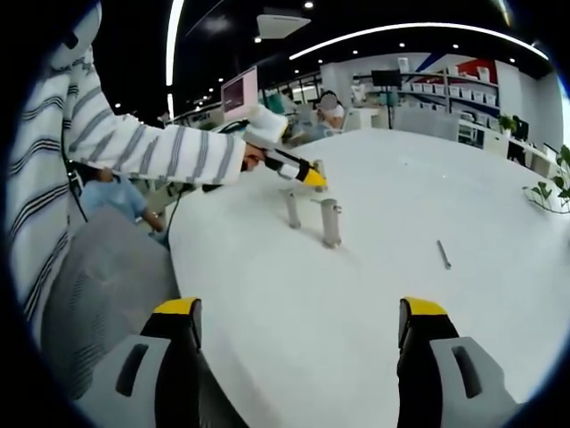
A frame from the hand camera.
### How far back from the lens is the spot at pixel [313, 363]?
Its depth is about 12.6 centimetres.

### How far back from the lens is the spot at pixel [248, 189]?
Its depth is about 47.2 centimetres.

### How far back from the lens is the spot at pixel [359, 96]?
Its depth is about 403.5 centimetres.

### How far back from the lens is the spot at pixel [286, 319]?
Its depth is about 16.9 centimetres.

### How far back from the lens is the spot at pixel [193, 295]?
Its depth is about 20.8 centimetres.

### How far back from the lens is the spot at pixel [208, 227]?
Its depth is about 34.7 centimetres.

